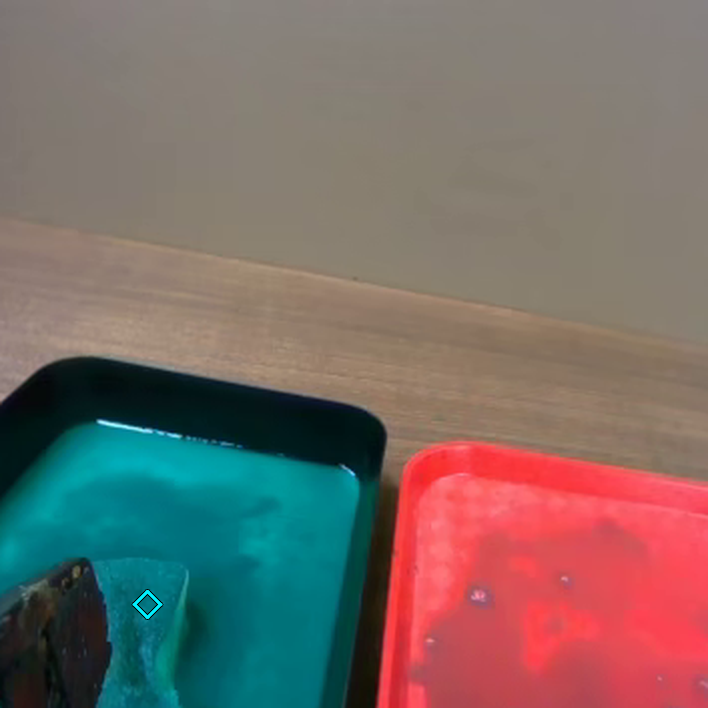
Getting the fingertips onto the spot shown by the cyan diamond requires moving 114 millimeters left, 130 millimeters down and 120 millimeters forward.
